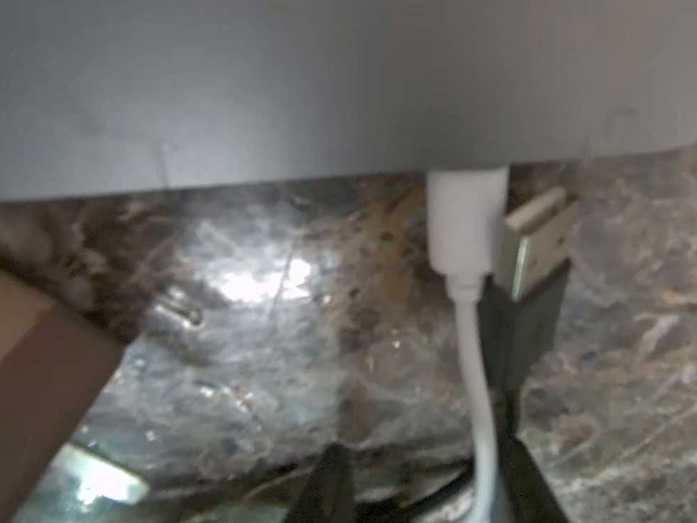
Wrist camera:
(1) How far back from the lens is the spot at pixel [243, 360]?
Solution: roughly 0.098 m
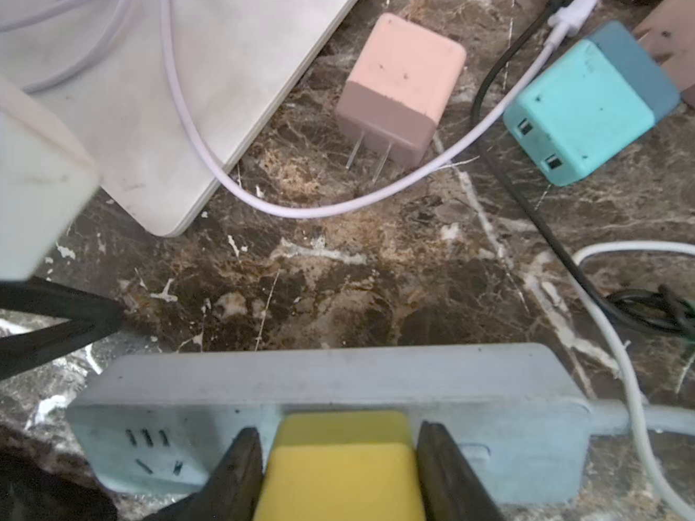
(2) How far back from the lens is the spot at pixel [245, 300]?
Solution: roughly 0.172 m
